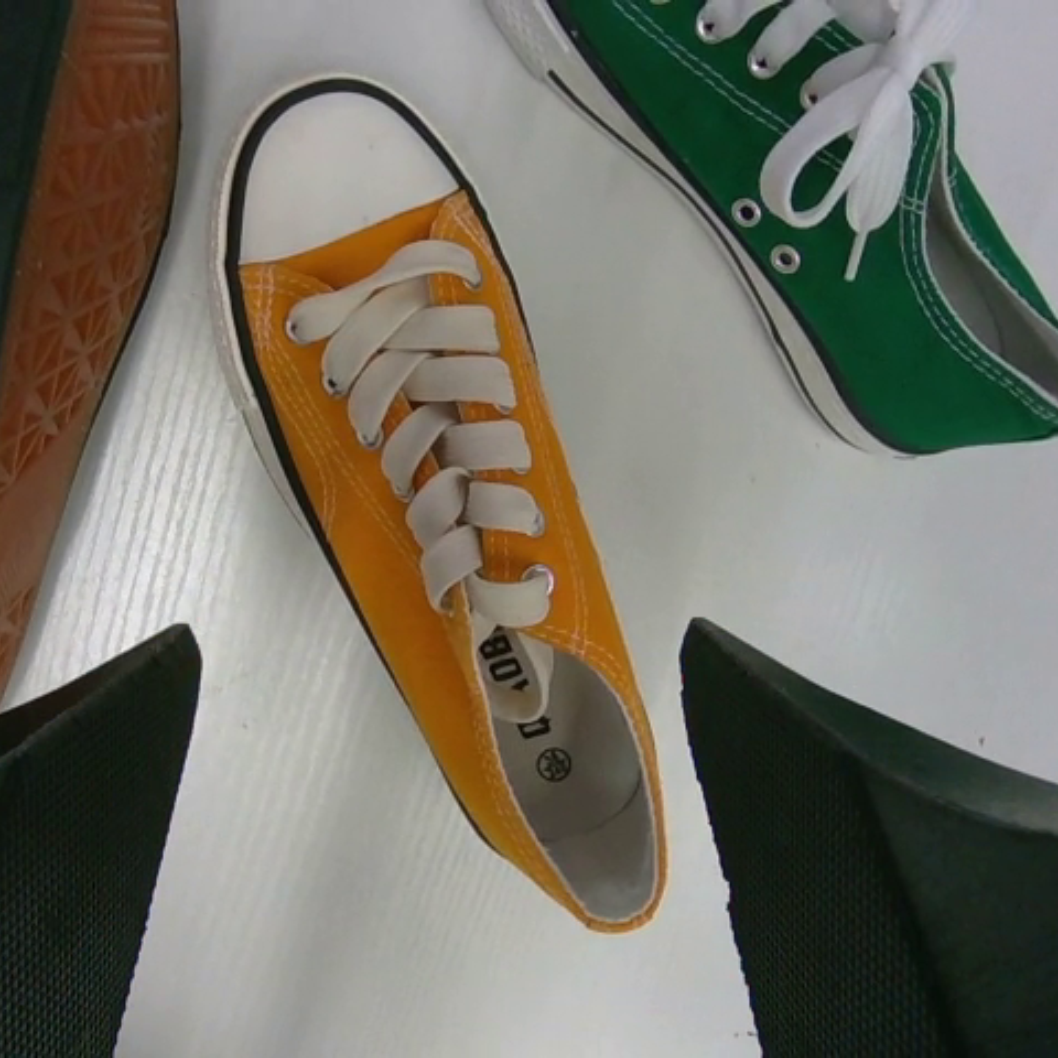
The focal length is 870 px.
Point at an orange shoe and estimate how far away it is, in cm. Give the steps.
Location: (378, 351)
Edge pixels: (295, 86), (544, 889)
Size in the image = sqrt((544 - 295)^2 + (889 - 86)^2) = 841 px
Physical size ≈ 23.1 cm
Distance = focal length * physical size / size in the image = 870 * 23.1 / 841 = 23.9 cm
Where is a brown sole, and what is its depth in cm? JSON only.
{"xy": [104, 181], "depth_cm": 19.9}
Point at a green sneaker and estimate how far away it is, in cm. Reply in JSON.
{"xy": [911, 325], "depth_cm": 24.3}
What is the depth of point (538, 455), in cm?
22.9
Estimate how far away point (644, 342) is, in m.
0.28
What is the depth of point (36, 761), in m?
0.09
